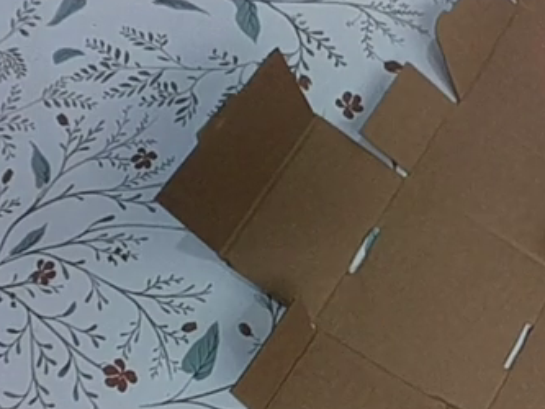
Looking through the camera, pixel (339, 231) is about 309 millimetres away.
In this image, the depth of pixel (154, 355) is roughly 297 millimetres.
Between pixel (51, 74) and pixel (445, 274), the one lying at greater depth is pixel (51, 74).
